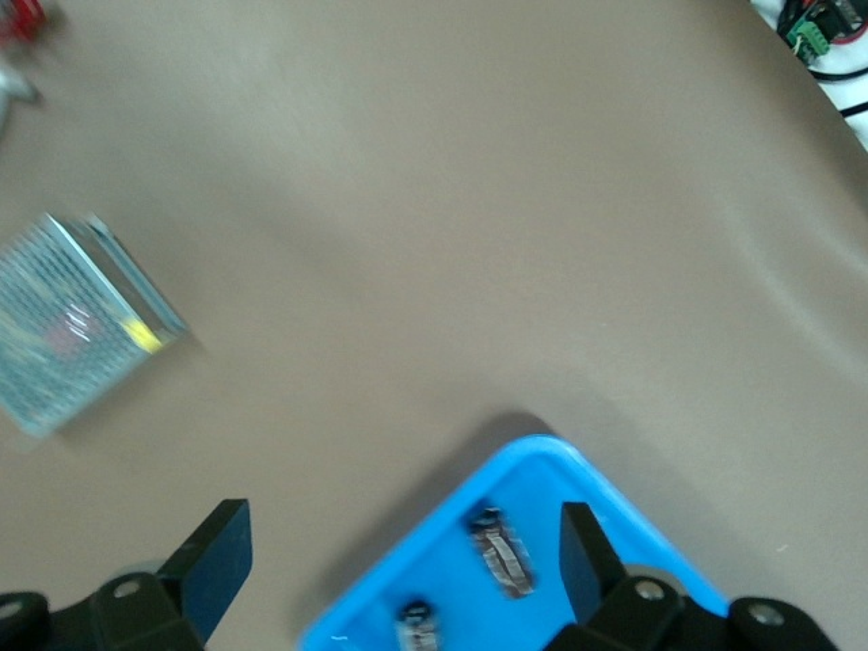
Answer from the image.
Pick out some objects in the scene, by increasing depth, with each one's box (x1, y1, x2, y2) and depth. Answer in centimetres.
1. metal mesh power supply: [0, 216, 184, 437]; 33.6 cm
2. green terminal block: [791, 20, 830, 62]; 36.2 cm
3. small black electronic component: [471, 507, 534, 598]; 36.7 cm
4. blue plastic tray: [301, 435, 728, 651]; 39.6 cm

